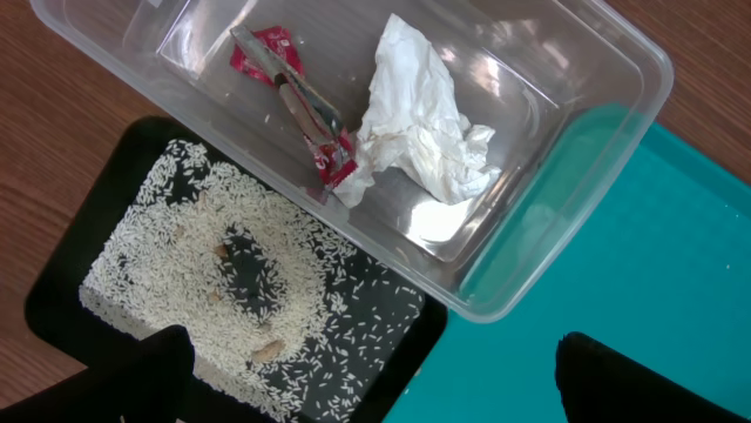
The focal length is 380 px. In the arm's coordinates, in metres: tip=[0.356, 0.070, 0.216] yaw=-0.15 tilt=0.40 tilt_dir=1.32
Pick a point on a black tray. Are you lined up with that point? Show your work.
Black tray: at (63, 323)
Where the gripper would land: (364, 239)
Gap right in the image ≈ -0.237 m
Gap up in the image ≈ -0.067 m
Image right, in the arm's axes = (cos(yaw), sin(yaw)) = (cos(-0.15), sin(-0.15)) = (0.989, -0.149)
Image up, in the arm's axes = (-sin(yaw), cos(yaw)) = (0.149, 0.989)
Move = gap right · image right + gap up · image up = -0.237 · (0.989, -0.149) + (-0.067) · (0.149, 0.989) = (-0.244, -0.031) m
New position = tip + move = (0.356, 0.070) + (-0.244, -0.031) = (0.112, 0.039) m
Length of the move = √((-0.244)² + (-0.031)²) = 0.246 m
Lined up (within 0.02 m)? 0.246 ≥ 0.02, so no
